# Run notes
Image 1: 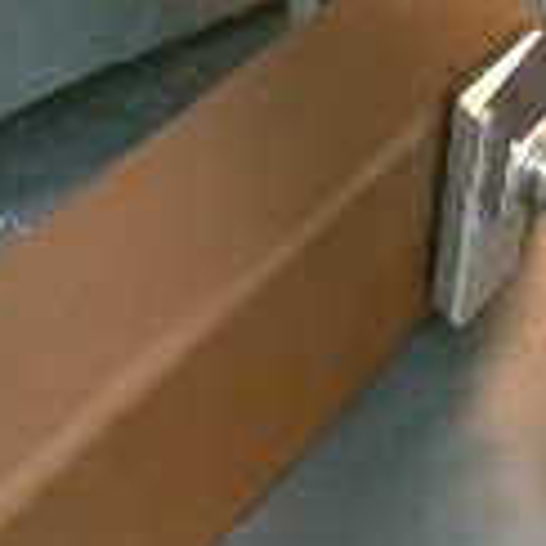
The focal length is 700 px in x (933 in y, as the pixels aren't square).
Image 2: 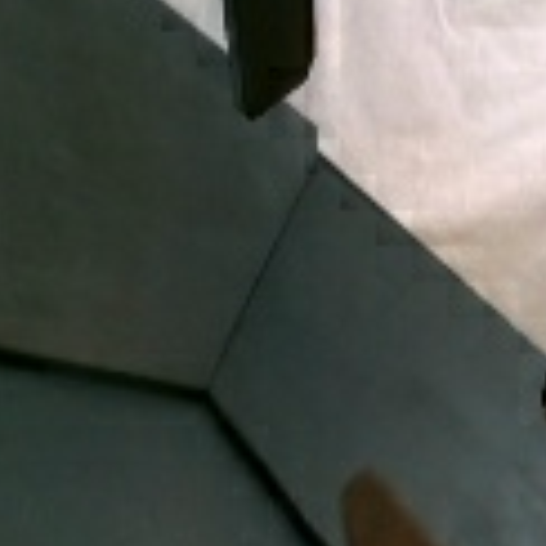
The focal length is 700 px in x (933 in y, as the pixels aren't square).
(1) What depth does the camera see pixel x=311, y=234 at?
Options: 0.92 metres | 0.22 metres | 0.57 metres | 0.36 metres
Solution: 0.57 metres
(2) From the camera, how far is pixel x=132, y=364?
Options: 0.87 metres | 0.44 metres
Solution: 0.44 metres
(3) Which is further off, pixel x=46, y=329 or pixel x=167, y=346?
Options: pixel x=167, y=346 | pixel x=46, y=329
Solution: pixel x=167, y=346
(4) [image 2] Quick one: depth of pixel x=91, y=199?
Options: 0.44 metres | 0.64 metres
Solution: 0.44 metres
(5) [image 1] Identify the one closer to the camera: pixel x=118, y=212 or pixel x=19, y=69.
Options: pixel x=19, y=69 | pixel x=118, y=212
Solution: pixel x=118, y=212
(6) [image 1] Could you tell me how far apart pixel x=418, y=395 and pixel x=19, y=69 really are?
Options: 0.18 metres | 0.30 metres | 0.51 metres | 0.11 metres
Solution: 0.11 metres
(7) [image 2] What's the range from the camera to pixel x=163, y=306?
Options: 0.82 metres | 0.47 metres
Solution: 0.47 metres
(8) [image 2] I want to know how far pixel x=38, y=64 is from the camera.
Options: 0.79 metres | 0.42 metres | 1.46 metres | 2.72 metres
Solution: 0.42 metres
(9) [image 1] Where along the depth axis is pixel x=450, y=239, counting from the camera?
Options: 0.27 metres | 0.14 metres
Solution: 0.14 metres
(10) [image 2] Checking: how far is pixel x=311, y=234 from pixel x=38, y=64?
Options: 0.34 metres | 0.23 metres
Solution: 0.23 metres
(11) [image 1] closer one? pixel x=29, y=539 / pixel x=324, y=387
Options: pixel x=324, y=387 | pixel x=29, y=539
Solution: pixel x=29, y=539
